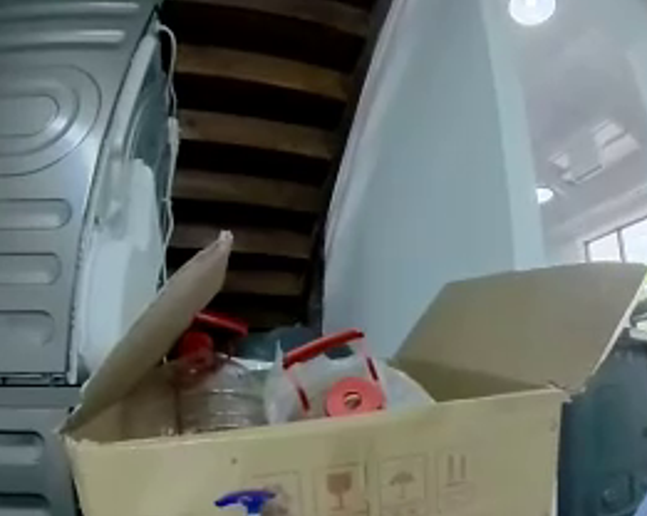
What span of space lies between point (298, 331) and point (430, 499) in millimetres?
989

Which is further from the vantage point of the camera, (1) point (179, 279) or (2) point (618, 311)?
(2) point (618, 311)

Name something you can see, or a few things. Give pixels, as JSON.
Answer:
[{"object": "dark wooden staircase", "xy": [261, 40]}]

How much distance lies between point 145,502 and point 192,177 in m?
1.73

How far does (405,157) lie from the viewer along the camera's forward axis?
1409mm

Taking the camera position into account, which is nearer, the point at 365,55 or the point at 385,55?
the point at 365,55

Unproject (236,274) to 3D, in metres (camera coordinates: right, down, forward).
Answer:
(-0.490, 0.081, 2.184)

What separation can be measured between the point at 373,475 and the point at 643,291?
1.497ft

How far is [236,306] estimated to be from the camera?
2311 millimetres

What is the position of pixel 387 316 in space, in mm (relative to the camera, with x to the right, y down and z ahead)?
(231, 207, 1347)

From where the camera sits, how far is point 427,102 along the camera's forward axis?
4.225ft

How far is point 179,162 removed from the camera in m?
1.80

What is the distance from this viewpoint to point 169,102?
1063mm

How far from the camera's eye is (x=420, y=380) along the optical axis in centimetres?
68.7

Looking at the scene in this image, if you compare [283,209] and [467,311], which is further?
[283,209]

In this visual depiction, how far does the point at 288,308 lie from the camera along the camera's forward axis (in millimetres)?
2358

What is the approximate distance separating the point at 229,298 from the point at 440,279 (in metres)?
1.51

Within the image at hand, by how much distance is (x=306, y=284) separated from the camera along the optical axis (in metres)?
2.18
